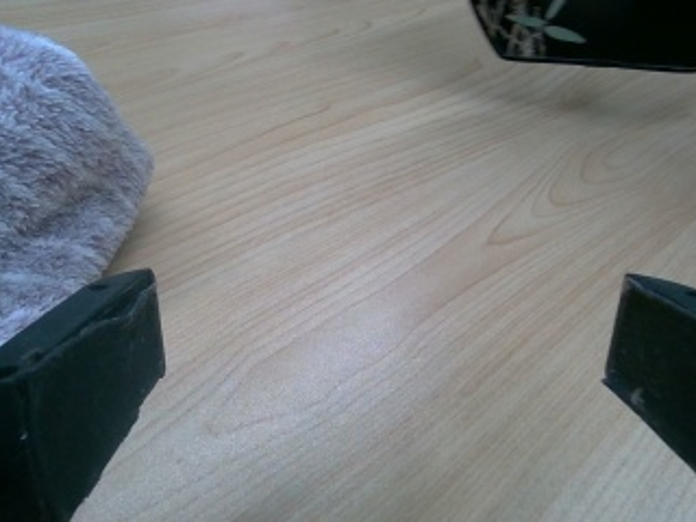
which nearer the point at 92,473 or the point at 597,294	The point at 92,473
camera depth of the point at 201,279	16.4 cm
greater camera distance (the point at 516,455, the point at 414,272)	The point at 414,272
